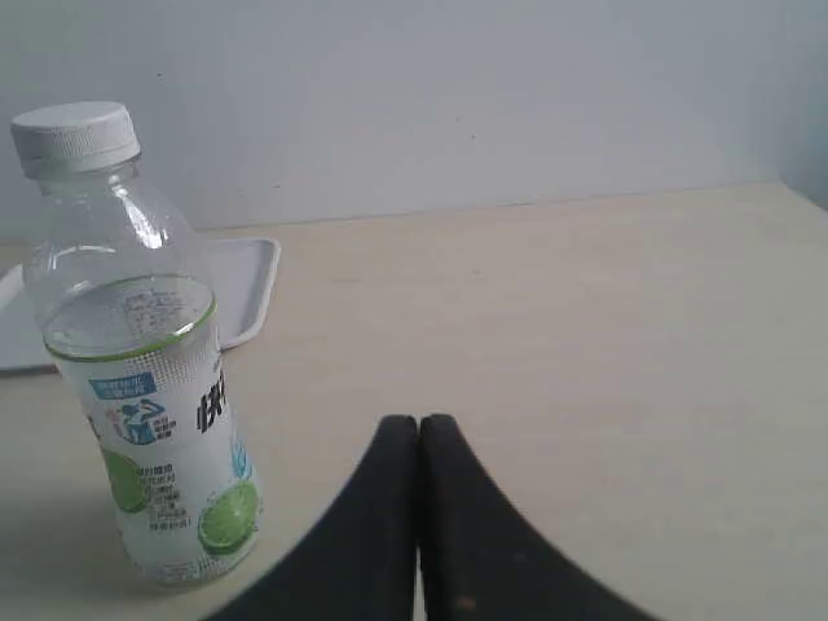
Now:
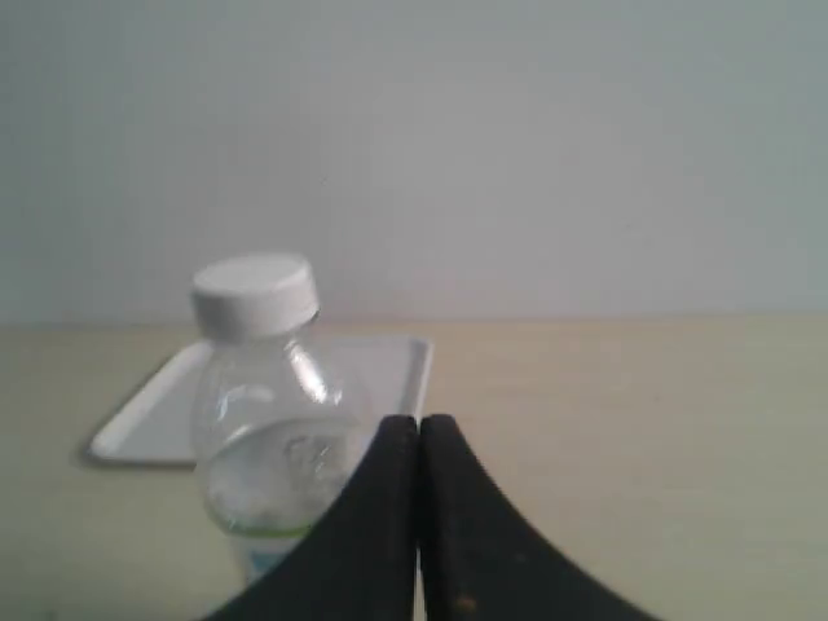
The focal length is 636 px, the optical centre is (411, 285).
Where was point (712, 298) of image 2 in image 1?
[521, 193]
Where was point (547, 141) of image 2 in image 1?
[373, 49]
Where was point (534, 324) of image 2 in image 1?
[373, 224]
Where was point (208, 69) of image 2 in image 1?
out of view
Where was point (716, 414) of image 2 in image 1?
[519, 280]
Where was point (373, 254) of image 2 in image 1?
[213, 164]
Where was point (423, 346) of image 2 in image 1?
[270, 245]
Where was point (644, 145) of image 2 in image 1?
[458, 53]
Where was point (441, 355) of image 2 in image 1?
[288, 255]
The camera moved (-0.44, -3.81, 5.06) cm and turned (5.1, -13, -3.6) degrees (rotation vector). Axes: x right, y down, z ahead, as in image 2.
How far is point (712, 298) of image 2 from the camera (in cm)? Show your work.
Match in image 1: (521, 193)
Lens distortion: small
Without the rotation = (521, 193) rotated by (-5.1, 13, 3.6) degrees = (681, 258)
Shift in y = 258 − 298 = -40 px
Pixels from centre = 258 − 285 = -27 px
Depth = (focal length × move down − pixels from centre × move ahead) ÷ shift = (636 × (-3.81) − (-27) × 5.06) ÷ (-40) = (-2423.16 − (-136.62)) ÷ (-40) = -2286.54 ÷ (-40) = 57.2 cm
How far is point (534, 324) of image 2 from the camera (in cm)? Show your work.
Match in image 1: (373, 224)
Lens distortion: small
Without the rotation = (373, 224) rotated by (-5.1, 13, 3.6) degrees = (520, 283)
Shift in y = 283 − 324 = -41 px
Pixels from centre = 283 − 285 = -2 px
Depth = (focal length × move down − pixels from centre × move ahead) ÷ shift = (636 × (-3.81) − (-2) × 5.06) ÷ (-41) = (-2423.16 − (-10.12)) ÷ (-41) = -2413.04 ÷ (-41) = 58.9 cm
